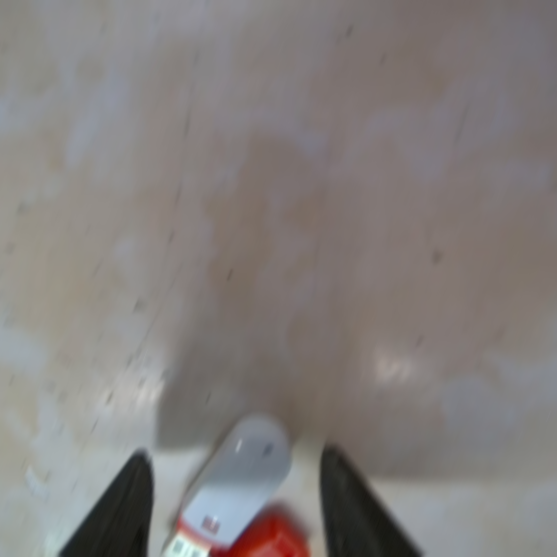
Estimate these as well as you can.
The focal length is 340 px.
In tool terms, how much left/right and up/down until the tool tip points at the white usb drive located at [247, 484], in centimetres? right by 0.3 cm / down by 0.8 cm
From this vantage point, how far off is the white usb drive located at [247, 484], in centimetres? about 10.1 cm
